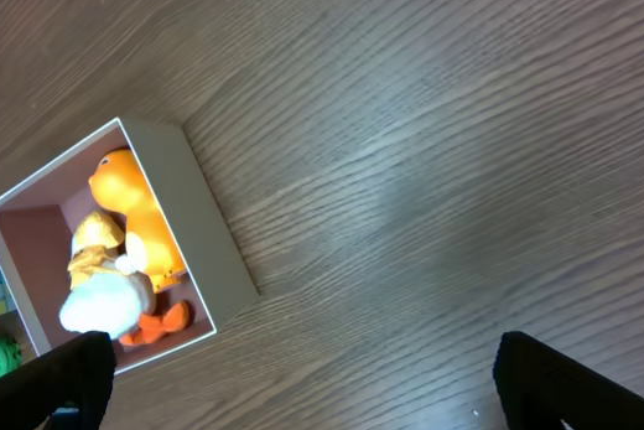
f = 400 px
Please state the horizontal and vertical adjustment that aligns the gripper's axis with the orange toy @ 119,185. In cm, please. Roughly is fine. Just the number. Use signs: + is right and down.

-16, 6

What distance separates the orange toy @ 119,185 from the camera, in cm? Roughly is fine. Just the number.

36

